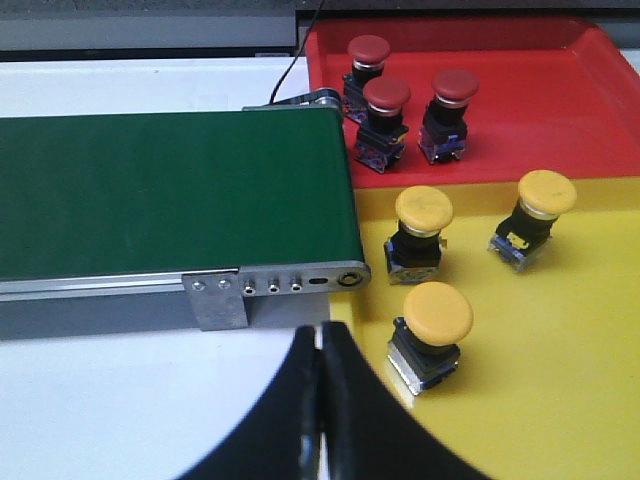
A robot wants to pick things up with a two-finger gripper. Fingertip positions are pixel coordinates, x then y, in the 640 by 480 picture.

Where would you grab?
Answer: [[382, 315], [479, 355]]

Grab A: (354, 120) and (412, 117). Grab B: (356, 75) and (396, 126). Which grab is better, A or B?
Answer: A

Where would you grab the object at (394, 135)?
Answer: [[349, 116], [418, 123]]

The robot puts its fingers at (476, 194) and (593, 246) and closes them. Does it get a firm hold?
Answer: Yes

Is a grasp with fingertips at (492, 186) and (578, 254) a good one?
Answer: Yes

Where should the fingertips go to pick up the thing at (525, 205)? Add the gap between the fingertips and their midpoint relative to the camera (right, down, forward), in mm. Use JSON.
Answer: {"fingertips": [[493, 200], [575, 235]], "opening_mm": 59, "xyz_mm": [150, -8, 351]}

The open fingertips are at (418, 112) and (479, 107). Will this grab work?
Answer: Yes

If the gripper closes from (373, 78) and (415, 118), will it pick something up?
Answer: No

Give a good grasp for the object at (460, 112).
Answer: [[414, 103], [483, 116]]

